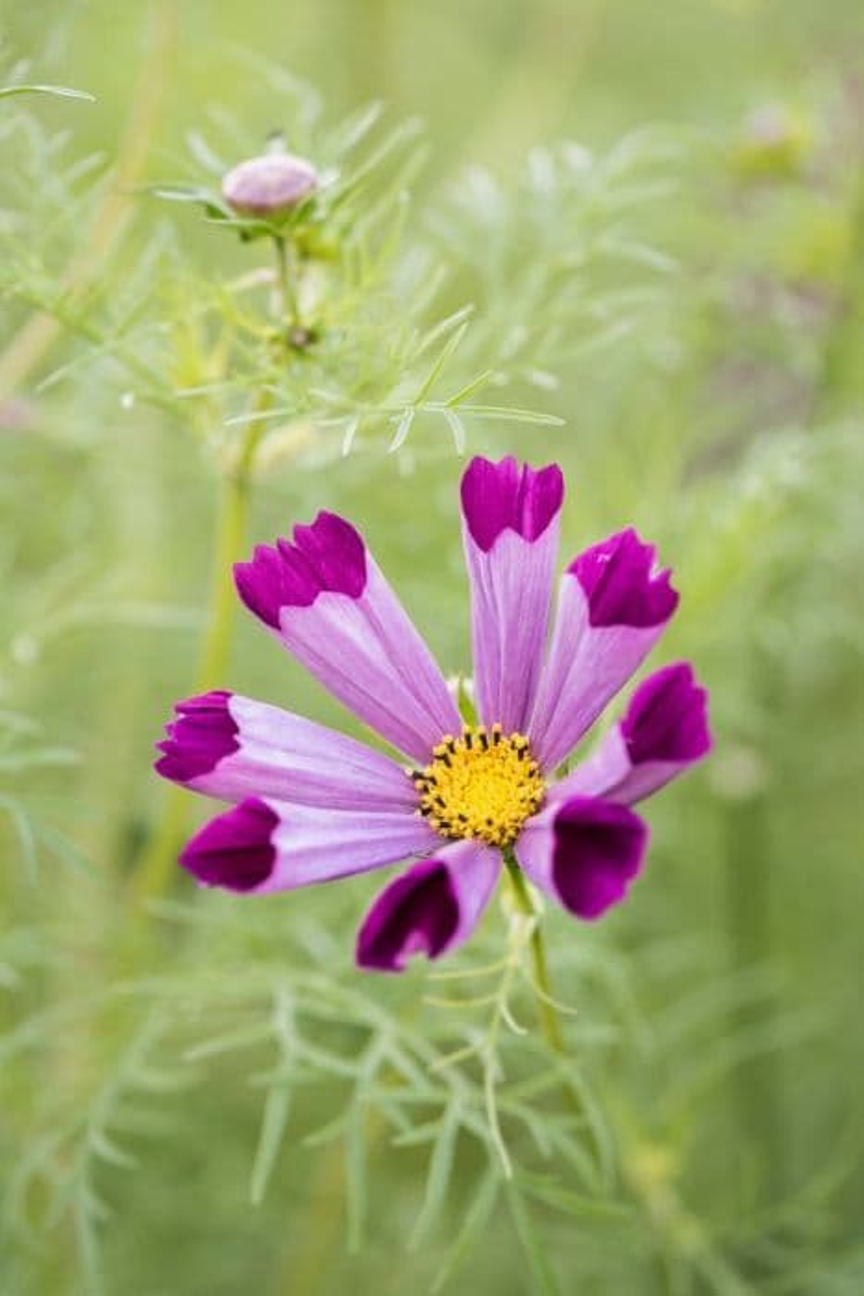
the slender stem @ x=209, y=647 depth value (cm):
38.5
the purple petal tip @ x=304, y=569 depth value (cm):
32.3
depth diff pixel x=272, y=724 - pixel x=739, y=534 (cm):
-12.3
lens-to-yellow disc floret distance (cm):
32.3
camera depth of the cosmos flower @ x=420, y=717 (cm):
33.5
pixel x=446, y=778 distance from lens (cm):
33.0
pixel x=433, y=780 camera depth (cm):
33.4
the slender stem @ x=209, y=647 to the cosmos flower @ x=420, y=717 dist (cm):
5.9
